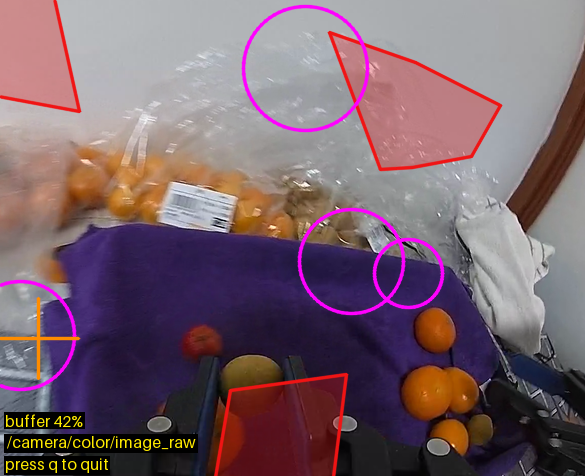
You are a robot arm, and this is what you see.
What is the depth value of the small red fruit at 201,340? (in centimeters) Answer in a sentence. From the lens, the small red fruit at 201,340 is about 16.1 cm away.
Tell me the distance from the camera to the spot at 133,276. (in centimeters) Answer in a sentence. From the viewpoint of this photo, the spot at 133,276 is 16.8 cm away.
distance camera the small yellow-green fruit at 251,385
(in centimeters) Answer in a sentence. The small yellow-green fruit at 251,385 appears at a camera distance of 9.9 cm.
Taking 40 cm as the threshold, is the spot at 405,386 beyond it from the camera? no
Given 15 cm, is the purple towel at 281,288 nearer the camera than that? no
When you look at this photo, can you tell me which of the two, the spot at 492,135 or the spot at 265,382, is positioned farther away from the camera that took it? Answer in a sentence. Between the spot at 492,135 and the spot at 265,382, the more distant from the lens is the spot at 492,135.
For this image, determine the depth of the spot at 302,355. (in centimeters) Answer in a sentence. The spot at 302,355 appears at a camera distance of 20.0 cm.
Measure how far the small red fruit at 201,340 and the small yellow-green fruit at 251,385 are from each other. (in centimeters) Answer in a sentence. The Euclidean distance from the small red fruit at 201,340 to the small yellow-green fruit at 251,385 measures 7.2 cm.
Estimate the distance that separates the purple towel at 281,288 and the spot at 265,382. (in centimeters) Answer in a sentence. The vector from the purple towel at 281,288 to the spot at 265,382 has a length of 13.2 cm.
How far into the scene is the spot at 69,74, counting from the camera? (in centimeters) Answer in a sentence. The estimated depth of the spot at 69,74 from the camera is 21.6 cm.
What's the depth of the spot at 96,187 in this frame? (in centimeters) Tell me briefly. The spot at 96,187 sits 22.8 cm from the camera.
